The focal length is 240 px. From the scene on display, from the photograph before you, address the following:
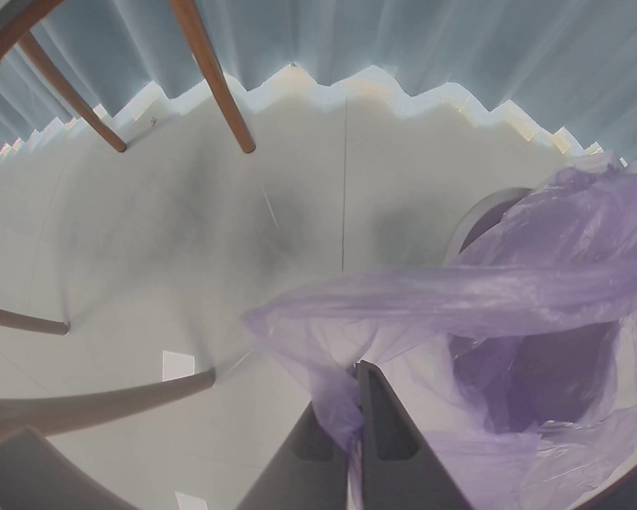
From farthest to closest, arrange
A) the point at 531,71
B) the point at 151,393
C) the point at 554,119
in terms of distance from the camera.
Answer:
the point at 554,119, the point at 531,71, the point at 151,393

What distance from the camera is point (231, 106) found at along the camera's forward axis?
33.1cm

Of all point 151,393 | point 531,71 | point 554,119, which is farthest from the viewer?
point 554,119

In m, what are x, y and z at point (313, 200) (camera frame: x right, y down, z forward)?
(-0.010, -0.099, 0.426)

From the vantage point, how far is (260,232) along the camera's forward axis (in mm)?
408

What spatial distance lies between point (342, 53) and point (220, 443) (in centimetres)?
76.9

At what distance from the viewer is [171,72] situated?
41.1 centimetres

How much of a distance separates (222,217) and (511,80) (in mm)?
682

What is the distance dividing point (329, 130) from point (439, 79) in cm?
31.5

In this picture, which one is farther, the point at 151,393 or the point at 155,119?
the point at 155,119

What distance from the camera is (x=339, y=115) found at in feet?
1.568

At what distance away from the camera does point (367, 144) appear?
1.504ft

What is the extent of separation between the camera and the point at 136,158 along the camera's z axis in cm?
45.6

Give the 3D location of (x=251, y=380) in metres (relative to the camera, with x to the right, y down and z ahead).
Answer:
(-0.109, 0.196, 0.347)

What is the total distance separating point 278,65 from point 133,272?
0.534 metres

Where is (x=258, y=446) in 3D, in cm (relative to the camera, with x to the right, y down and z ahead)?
(-10.4, 30.7, 31.9)

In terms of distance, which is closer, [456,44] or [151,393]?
[151,393]

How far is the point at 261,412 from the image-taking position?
0.334m

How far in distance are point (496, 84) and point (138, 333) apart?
884 mm

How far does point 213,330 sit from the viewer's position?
1.202 feet

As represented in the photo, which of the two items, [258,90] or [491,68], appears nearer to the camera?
[491,68]

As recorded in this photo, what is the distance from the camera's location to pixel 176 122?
479 millimetres

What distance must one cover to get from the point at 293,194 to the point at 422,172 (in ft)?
0.876
